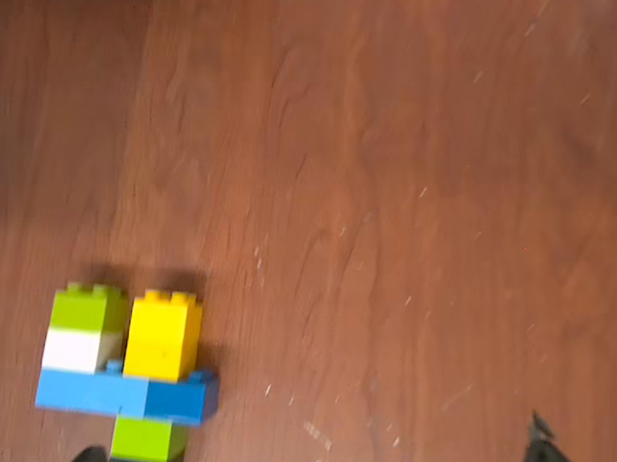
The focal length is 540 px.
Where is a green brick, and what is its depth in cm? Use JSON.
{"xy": [87, 310], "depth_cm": 30.2}
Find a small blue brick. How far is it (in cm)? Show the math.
Position in the image: (183, 403)
Edges: (148, 391), (216, 401)
Size in pixels = √((216 − 148)² + (401 − 391)²) = 69 px
Actual size ≈ 3.7 cm
Depth = focal length × actual size ÷ size in pixels = 540 × 3.7 ÷ 69 = 29.0 cm
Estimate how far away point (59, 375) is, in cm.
29.3
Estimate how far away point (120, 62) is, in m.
0.381
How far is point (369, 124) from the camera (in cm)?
35.7
